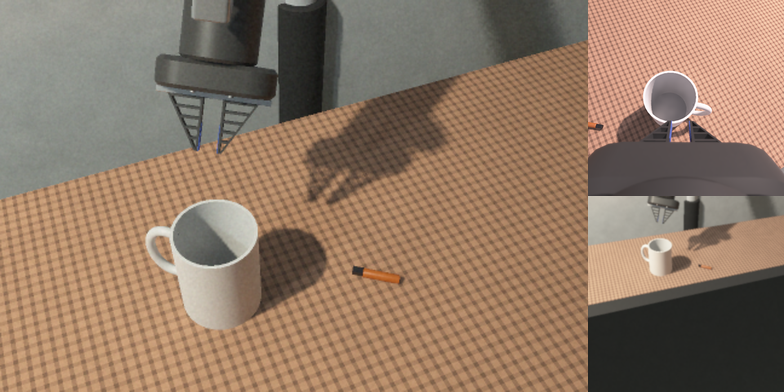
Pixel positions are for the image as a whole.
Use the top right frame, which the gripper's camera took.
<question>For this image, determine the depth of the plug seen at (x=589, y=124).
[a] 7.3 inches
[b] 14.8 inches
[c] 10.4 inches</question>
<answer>c</answer>
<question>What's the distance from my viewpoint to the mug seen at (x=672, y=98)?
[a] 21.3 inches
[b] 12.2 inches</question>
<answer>b</answer>
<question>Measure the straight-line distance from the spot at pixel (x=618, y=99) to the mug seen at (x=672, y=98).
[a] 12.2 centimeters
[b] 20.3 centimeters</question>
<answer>a</answer>
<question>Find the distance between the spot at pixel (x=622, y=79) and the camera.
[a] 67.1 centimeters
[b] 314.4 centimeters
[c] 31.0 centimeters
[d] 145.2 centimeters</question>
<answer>c</answer>
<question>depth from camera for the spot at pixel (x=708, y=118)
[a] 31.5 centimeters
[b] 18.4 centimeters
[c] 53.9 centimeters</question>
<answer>a</answer>
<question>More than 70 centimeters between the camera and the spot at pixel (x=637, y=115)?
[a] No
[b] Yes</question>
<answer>a</answer>
